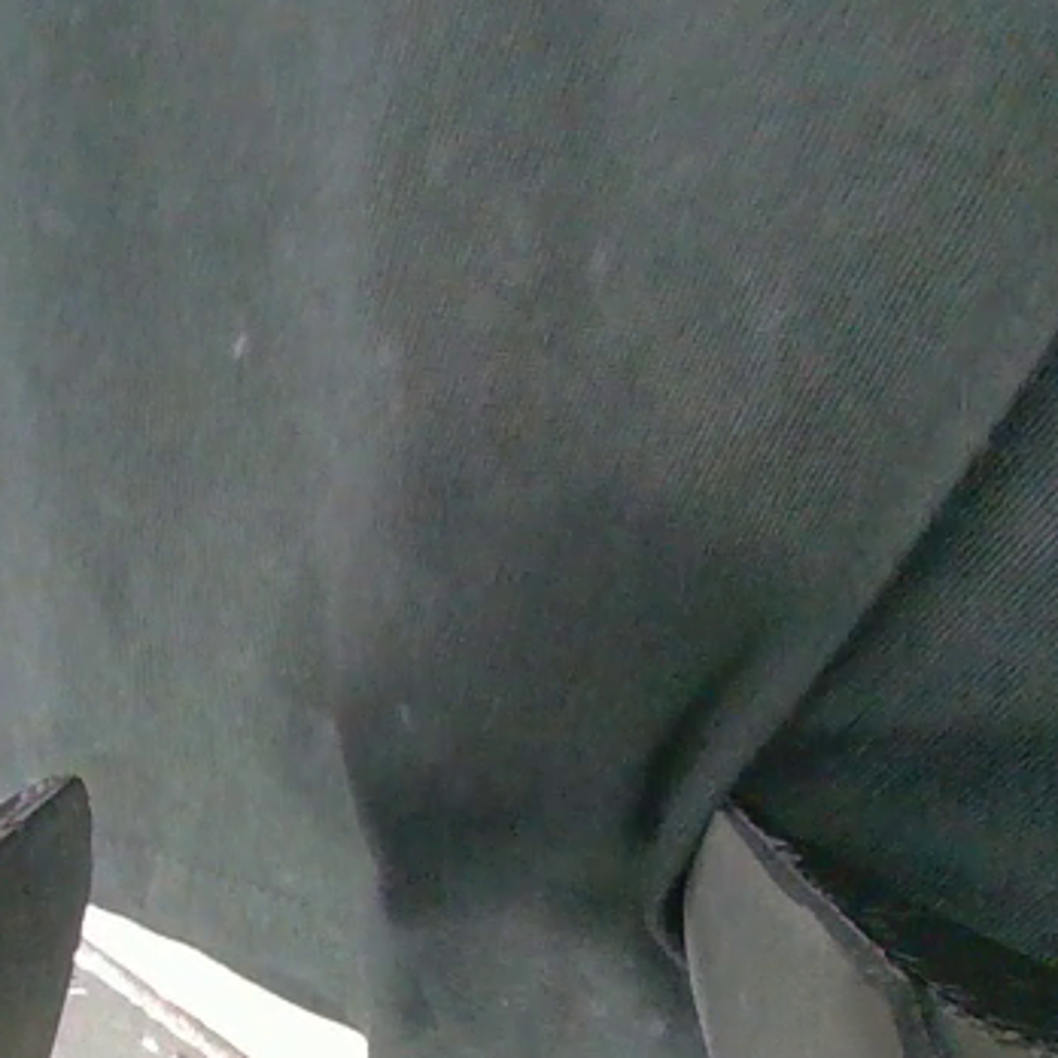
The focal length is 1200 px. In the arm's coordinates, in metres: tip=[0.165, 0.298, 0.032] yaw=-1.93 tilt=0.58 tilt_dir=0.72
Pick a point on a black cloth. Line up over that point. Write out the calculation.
Black cloth: pixel (475, 354)
Going straight down, the gripper lands at: (400, 785)
Offset right in the image ≈ 0.006 m
Offset up in the image ≈ 0.056 m
Image right, in the arm's axes = (cos(yaw), sin(yaw)) = (cos(-1.93), sin(-1.93)) = (-0.352, -0.936)
Image up, in the arm's axes = (-sin(yaw), cos(yaw)) = (0.936, -0.352)
Move = offset right × image right + offset up × image up = 0.006 × (-0.352, -0.936) + 0.056 × (0.936, -0.352) = (0.050, -0.025) m
Goal = tip + move = (0.165, 0.298) + (0.050, -0.025) = (0.215, 0.273) m
Length of the move = √(0.050² + (-0.025)²) = 0.056 m
Lined up already (within 0.02 m)? 0.056 ≥ 0.02, so no
